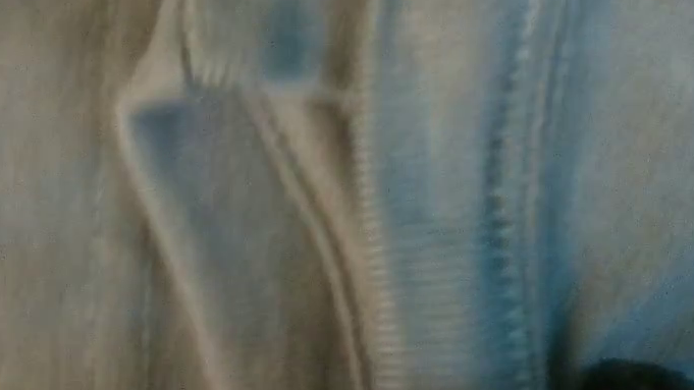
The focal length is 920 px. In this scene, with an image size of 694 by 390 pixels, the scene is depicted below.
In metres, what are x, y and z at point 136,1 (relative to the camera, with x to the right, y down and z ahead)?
(-0.024, -0.022, 0.105)

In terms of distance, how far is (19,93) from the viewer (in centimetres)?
10.4

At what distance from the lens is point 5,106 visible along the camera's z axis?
0.104m

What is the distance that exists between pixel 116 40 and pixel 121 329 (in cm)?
3.5

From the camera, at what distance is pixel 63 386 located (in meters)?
0.111

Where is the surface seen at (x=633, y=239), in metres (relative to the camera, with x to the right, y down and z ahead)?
(0.033, 0.005, 0.110)

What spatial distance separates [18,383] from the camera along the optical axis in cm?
11.1

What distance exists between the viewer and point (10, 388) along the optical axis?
111 millimetres

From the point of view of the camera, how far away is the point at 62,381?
111 millimetres

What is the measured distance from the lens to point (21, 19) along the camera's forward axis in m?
0.103

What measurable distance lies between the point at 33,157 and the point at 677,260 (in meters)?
0.076

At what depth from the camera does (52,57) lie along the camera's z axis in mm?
104

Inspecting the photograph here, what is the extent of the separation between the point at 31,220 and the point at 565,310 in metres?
0.064

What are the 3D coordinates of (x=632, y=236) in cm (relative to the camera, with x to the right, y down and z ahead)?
(3.3, 0.5, 11.0)

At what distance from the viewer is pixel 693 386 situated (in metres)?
0.107
